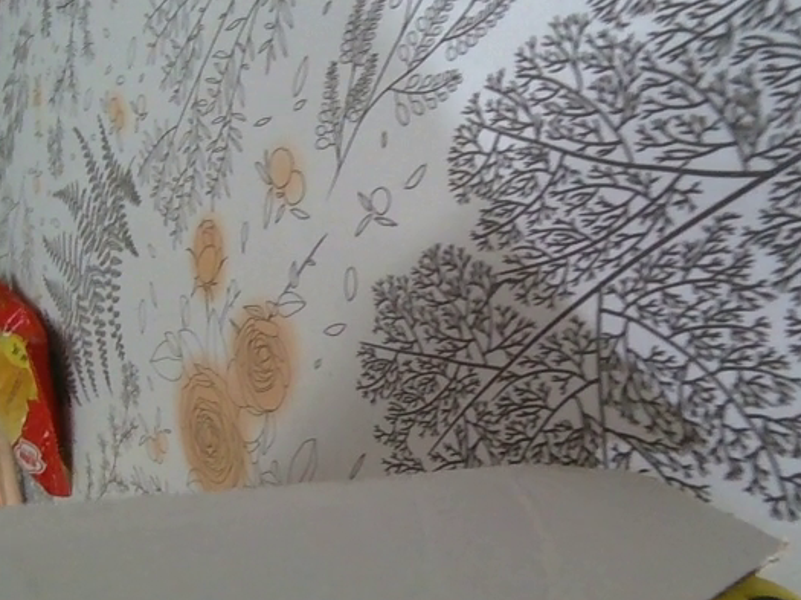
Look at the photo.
left/right distance from the fingertips to the red snack packet
Give it in centimetres. A rough figure will do. Leave out the unit. Use signs: + is left.
Answer: 19
After going 30cm forward, am I still short of the red snack packet? Answer yes or no.
Answer: no
